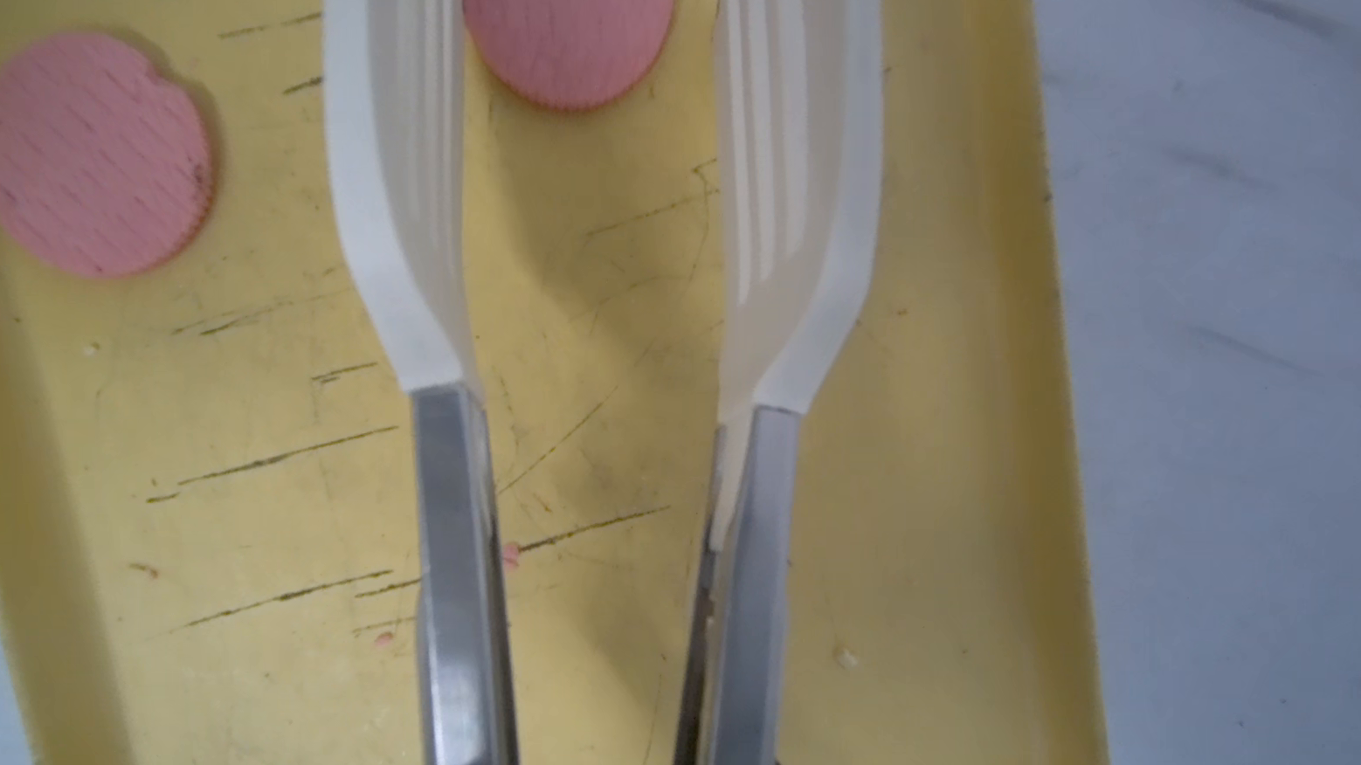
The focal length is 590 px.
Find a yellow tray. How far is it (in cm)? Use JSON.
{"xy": [175, 412], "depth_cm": 11.9}
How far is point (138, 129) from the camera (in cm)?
11.1
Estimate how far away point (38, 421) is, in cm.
11.8
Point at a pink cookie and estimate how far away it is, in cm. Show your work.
Location: (93, 158)
Edges: (18, 241), (162, 78)
Span in pixels = sqrt((162 - 18)^2 + (241 - 78)^2) = 217 px
Real span: about 4.0 cm
Depth = focal length * real span / span in pixels = 590 * 4.0 / 217 = 10.9 cm
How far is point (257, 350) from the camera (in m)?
0.119
